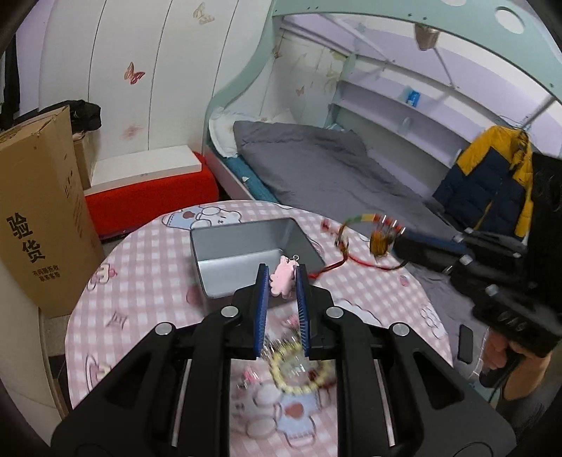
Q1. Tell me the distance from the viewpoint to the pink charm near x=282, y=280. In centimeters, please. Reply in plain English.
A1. 12.5 cm from the camera.

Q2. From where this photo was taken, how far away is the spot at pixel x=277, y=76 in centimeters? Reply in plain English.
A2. Depth: 131.8 cm.

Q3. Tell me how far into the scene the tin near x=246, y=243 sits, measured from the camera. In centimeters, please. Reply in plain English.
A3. The camera is 29.5 cm from the tin near x=246, y=243.

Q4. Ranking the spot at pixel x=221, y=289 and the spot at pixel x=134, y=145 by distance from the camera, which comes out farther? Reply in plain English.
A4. The spot at pixel x=134, y=145 lies farther out.

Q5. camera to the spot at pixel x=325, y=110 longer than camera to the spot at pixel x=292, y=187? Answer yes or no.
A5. Yes

